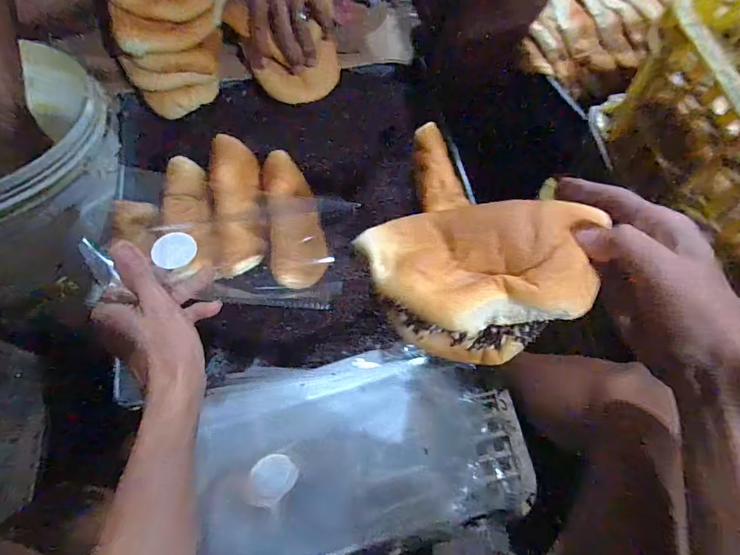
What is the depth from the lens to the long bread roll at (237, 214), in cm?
47.7
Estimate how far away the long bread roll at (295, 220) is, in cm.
48.1
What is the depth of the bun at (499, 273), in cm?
25.0
